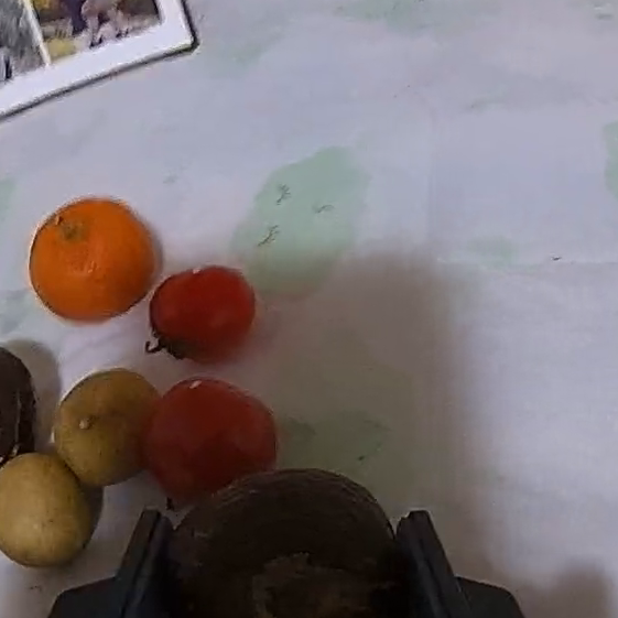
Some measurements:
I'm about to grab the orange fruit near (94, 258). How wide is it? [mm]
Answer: 38 mm
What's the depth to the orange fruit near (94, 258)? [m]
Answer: 0.187 m
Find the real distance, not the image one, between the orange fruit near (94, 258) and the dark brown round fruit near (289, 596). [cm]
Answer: 12.2 cm
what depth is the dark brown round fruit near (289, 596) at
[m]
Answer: 0.099 m
